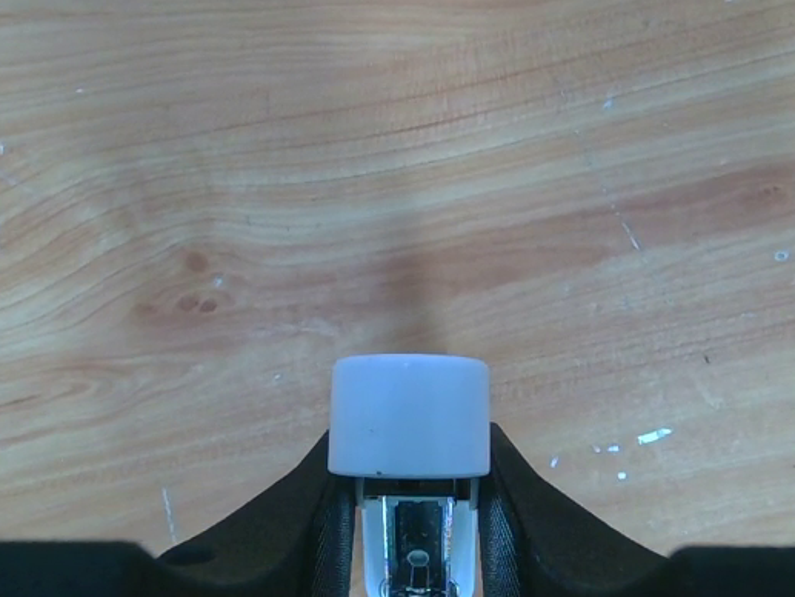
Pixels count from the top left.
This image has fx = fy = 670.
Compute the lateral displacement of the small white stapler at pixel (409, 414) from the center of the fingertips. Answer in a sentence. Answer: That's 0.1 centimeters left.
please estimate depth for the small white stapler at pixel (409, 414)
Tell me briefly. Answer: Around 10.6 centimeters.
